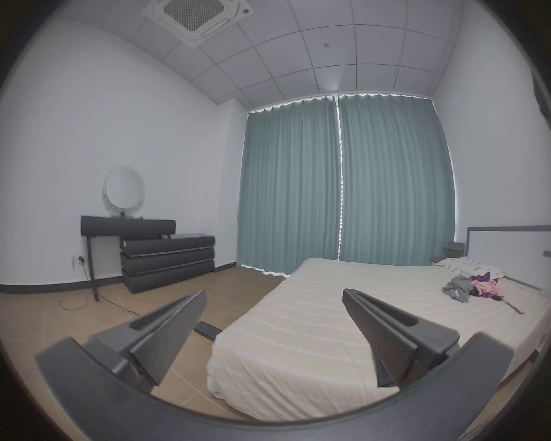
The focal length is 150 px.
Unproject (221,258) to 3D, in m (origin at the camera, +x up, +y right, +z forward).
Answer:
(-0.584, -0.833, 2.192)

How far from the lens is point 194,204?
208.9 cm

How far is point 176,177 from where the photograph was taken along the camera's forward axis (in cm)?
176.4

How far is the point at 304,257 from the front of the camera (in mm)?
2037

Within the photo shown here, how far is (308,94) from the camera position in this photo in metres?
1.971

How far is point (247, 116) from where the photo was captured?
98.08 inches

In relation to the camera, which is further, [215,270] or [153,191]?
[215,270]

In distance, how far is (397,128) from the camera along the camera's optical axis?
1516mm

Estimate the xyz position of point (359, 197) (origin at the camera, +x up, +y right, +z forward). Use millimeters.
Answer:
(295, 1098, 1762)

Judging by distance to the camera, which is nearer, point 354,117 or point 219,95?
point 354,117

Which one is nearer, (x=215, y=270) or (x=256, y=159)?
(x=215, y=270)

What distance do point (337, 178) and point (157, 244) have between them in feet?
7.627

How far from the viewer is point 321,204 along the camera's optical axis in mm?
1960

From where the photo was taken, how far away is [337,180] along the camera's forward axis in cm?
187.5

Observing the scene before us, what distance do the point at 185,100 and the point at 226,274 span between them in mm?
2711

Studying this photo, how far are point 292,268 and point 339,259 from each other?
66.5 centimetres

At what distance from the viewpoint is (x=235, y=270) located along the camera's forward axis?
7.429ft

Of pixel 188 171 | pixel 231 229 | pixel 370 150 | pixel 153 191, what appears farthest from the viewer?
pixel 231 229

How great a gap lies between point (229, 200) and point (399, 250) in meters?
2.531

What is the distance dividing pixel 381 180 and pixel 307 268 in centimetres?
150.0

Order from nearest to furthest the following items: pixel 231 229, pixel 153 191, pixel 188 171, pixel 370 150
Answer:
pixel 153 191, pixel 370 150, pixel 188 171, pixel 231 229

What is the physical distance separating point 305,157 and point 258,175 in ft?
2.638

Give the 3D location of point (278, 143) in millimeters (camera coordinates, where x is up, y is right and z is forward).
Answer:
(1245, 57, 2256)
